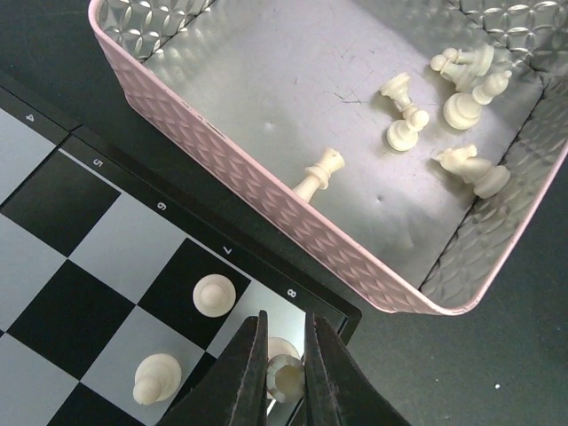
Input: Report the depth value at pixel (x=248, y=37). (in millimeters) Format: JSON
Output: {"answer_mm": 178}
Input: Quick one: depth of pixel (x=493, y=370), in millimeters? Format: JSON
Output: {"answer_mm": 162}
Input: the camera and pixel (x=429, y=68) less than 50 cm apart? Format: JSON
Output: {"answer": true}
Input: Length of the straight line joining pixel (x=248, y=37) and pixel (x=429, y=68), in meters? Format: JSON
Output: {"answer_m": 0.100}
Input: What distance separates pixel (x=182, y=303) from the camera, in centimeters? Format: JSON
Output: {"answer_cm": 13.3}
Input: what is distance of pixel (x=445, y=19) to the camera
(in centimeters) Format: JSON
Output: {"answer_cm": 20.0}
